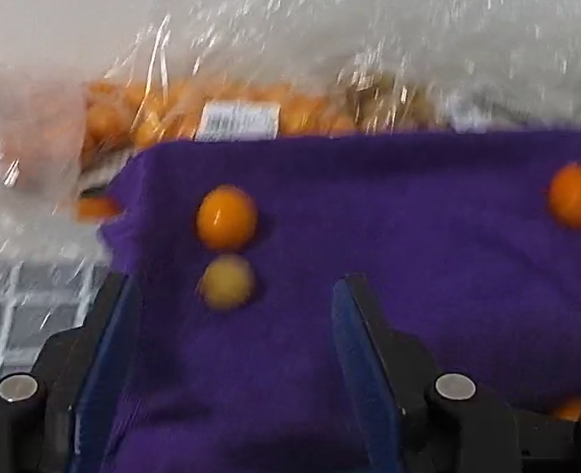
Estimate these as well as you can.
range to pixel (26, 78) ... 35.0cm
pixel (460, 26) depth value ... 40.4cm
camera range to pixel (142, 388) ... 19.8cm
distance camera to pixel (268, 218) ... 32.6cm
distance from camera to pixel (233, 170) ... 33.2cm
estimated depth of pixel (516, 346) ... 25.4cm
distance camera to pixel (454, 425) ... 7.5cm
